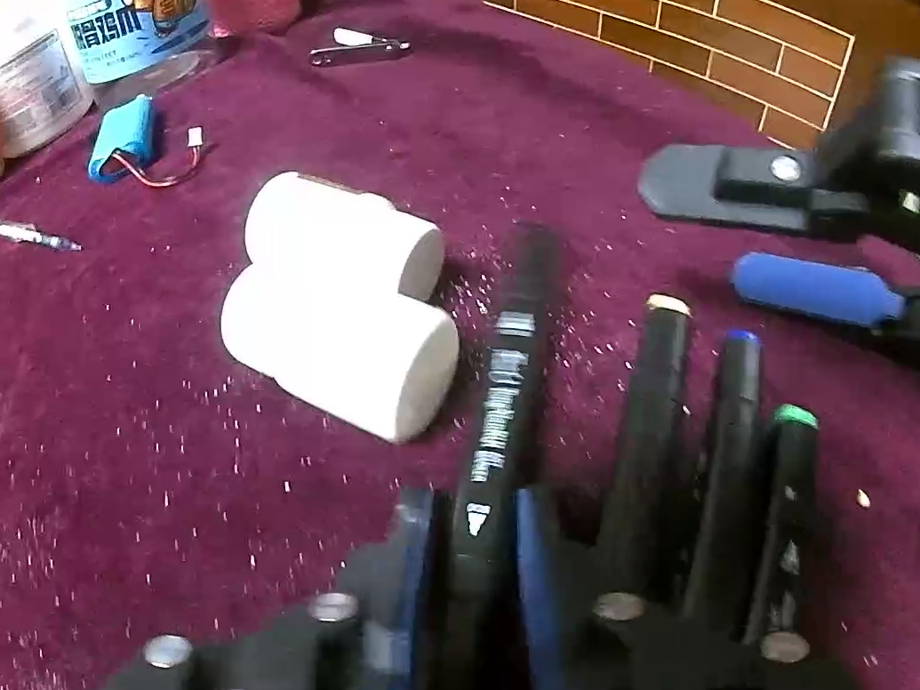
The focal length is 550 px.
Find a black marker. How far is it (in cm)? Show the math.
Location: (502, 429)
Edge pixels: (465, 459), (527, 470)
Apparent size = sqrt((527 - 465)^2 + (470 - 459)^2) = 63 px
Real size ≈ 1.5 cm
Distance = focal length * real size / apparent size = 550 * 1.5 / 63 = 13.1 cm
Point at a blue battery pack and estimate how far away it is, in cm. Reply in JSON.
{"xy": [127, 128], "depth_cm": 22.9}
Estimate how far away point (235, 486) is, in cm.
13.3
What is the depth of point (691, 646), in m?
0.067
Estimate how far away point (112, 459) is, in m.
0.136
